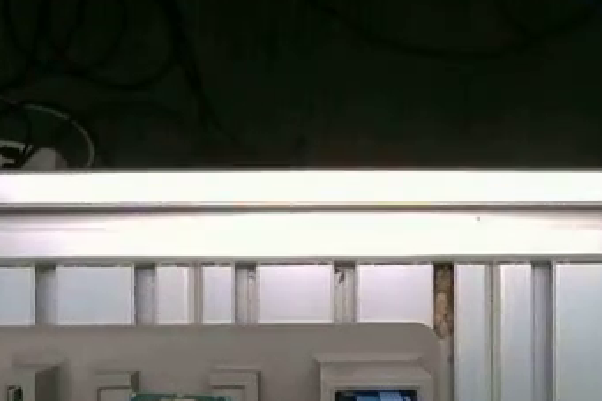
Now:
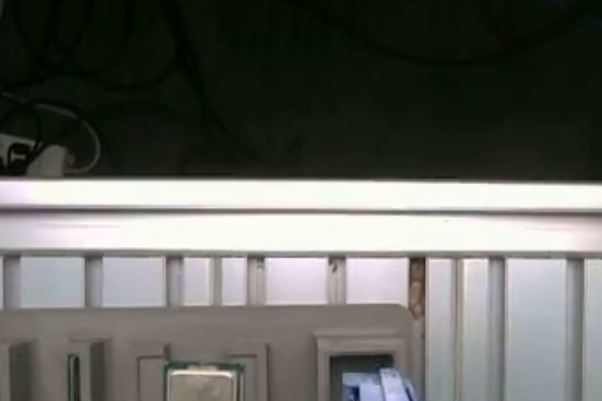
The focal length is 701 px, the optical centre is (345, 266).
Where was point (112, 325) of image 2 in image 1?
[67, 348]
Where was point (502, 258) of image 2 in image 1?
[547, 264]
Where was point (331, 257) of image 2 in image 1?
[336, 264]
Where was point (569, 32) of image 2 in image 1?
[587, 23]
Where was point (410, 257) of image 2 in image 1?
[434, 263]
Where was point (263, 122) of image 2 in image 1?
[265, 122]
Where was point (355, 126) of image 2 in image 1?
[362, 124]
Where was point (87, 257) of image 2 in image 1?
[39, 266]
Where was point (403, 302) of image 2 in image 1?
[427, 321]
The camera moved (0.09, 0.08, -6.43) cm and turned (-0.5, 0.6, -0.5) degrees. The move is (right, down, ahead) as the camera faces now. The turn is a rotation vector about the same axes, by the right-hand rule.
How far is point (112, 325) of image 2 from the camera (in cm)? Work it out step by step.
In image 1: (67, 348)
Lens distortion: small
Without the rotation = (67, 348) rotated by (0.5, -0.6, 0.5) degrees = (58, 340)
Disparity in x = 58 - 112 = -54 px
Pixels from centre = 58 - 345 = -287 px
Depth = (focal length * move right - pixels from centre * move ahead) / disparity = (701 * 0.09 - (-287) * (-6.43)) / (-54) = (63.09 - 1845.41) / (-54) = -1782.32 / (-54) = 33.0 cm
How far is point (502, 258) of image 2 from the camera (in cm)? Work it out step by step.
In image 1: (547, 264)
Lens distortion: small
Without the rotation = (547, 264) rotated by (0.5, -0.6, 0.5) degrees = (539, 260)
Disparity in x = 539 - 502 = 37 px
Pixels from centre = 539 - 345 = 194 px
Depth = (focal length * move right - pixels from centre * move ahead) / disparity = (701 * 0.09 - 194 * (-6.43)) / 37 = (63.09 - (-1247.42)) / 37 = 1310.51 / 37 = 35.4 cm
